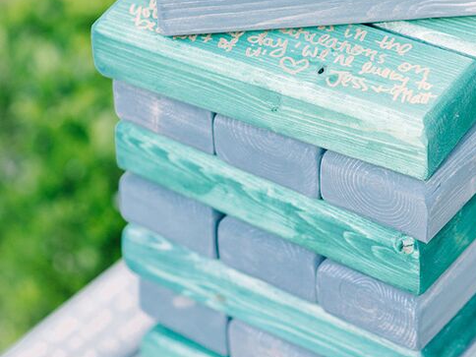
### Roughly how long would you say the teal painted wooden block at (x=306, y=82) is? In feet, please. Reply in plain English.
It comes to about 0.8 feet.

